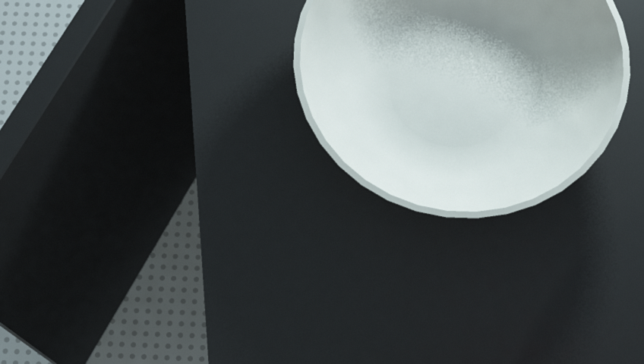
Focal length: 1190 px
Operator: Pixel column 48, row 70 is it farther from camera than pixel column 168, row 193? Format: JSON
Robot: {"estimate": false}
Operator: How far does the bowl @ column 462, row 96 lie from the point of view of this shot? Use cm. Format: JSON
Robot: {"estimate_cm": 57.9}
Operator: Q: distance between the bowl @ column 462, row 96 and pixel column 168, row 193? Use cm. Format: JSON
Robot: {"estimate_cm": 33.8}
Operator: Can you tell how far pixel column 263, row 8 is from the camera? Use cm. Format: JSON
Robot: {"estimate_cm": 59.9}
